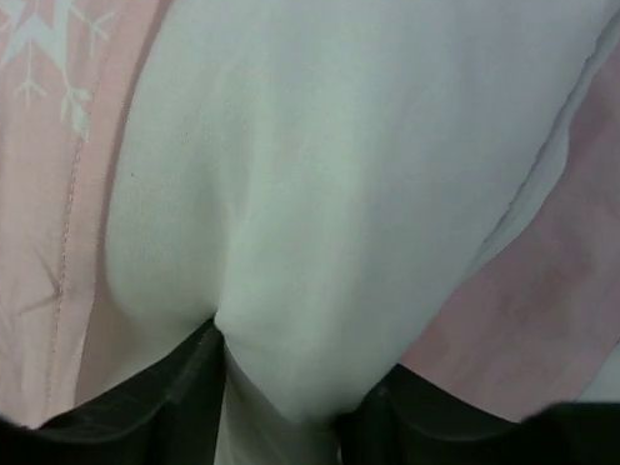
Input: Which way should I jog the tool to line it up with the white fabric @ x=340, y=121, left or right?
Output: right
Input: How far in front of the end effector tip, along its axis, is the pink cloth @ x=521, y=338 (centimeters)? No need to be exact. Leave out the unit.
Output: 6
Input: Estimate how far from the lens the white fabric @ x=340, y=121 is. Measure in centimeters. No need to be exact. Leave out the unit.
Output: 10
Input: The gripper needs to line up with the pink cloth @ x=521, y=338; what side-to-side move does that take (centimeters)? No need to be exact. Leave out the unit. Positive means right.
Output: 13
